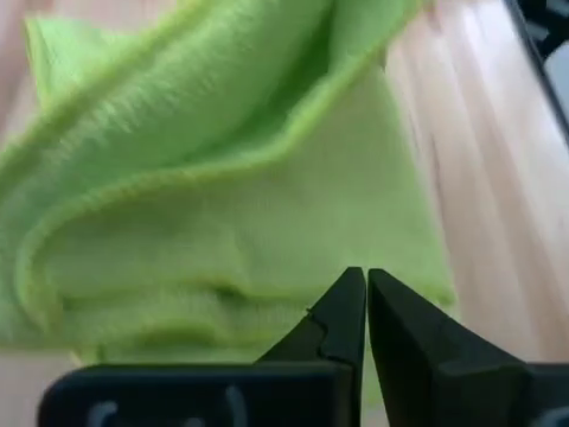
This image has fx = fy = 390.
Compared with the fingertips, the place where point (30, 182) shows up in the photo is higher.
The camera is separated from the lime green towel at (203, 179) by 127mm.
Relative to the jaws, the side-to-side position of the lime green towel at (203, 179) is 53mm to the left.
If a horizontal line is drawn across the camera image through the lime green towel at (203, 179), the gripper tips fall below it.
